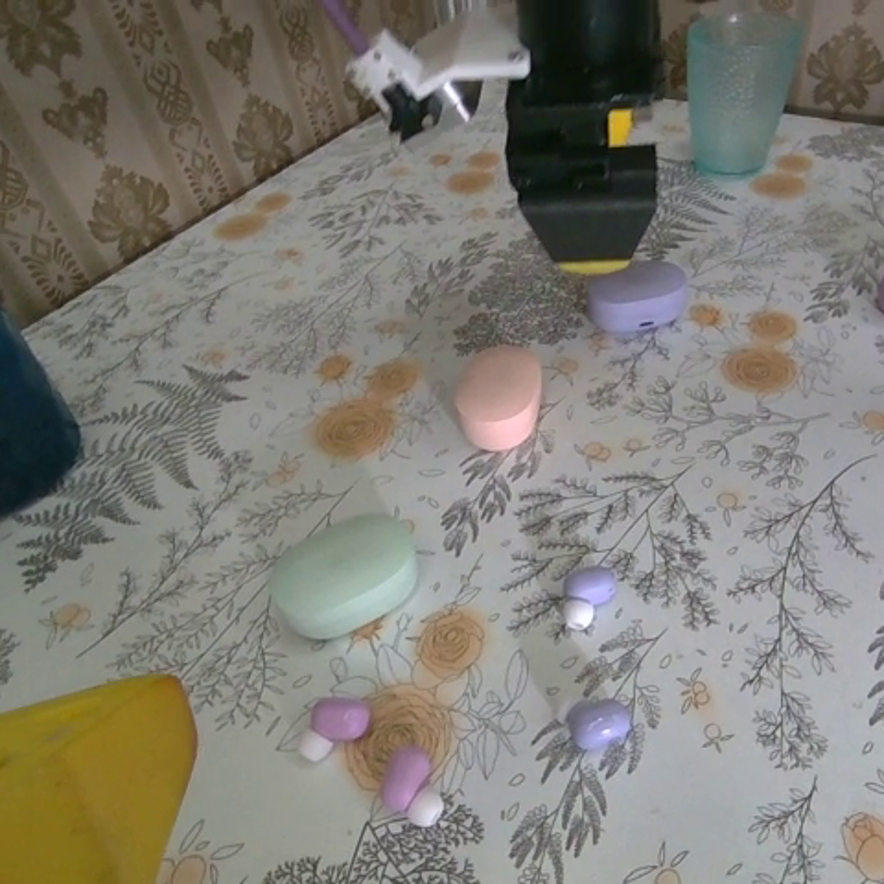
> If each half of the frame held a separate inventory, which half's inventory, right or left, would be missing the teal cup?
left
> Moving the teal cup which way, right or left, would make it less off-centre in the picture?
left
